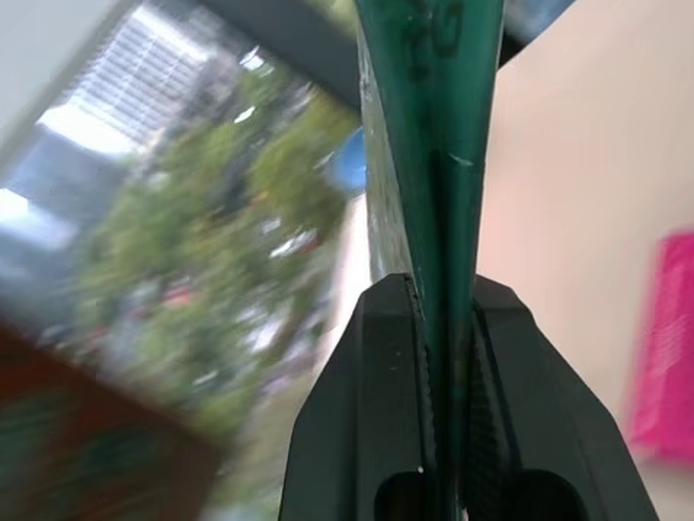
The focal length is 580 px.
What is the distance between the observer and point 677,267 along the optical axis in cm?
34.0

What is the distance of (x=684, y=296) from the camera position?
1.071 ft

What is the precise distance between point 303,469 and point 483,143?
0.042 m

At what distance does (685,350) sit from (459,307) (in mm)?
298

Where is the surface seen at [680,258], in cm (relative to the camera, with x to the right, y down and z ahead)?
(20.5, -0.1, 34.2)

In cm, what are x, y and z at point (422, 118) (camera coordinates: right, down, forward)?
(0.9, -1.7, 6.7)

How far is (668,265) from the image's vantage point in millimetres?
346

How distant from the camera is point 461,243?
6.9cm

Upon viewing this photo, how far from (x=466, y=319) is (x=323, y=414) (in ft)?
0.069

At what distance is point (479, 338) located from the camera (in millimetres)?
71

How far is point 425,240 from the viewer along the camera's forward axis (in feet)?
0.230

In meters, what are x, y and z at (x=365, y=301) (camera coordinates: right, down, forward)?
(0.003, 0.006, 0.079)

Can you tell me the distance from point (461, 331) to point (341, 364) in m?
0.016

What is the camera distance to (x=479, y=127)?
0.220 feet

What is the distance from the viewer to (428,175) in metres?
0.068

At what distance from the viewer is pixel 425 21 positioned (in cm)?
6.7
